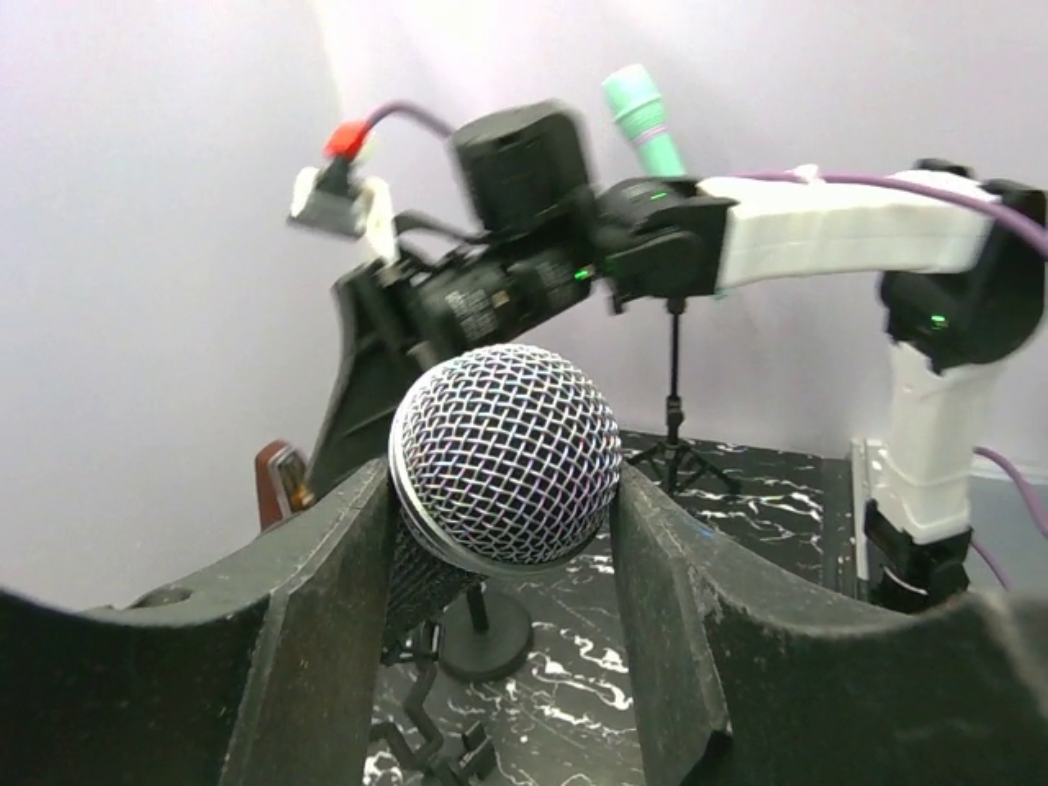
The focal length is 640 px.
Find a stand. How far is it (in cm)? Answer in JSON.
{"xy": [488, 637], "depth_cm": 68.8}
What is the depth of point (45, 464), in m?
0.617
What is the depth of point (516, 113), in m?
0.345
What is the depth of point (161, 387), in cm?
72.5
